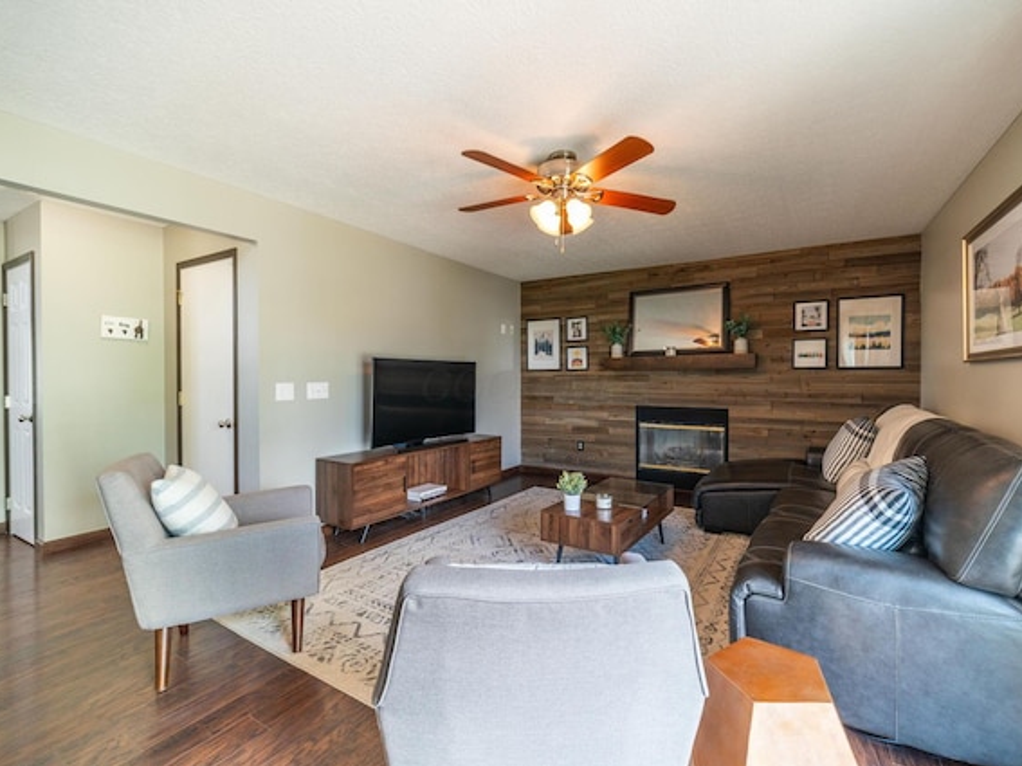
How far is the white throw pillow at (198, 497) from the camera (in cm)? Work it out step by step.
Opposite edges: (153, 509), (232, 509)
Real size ≈ 32.8 cm
Size in the image = 232 − 153 = 79 px
Focal length ≈ 470 px
Distance = focal length × real size ÷ size in the image = 470 × 32.8 ÷ 79 = 195.1 cm
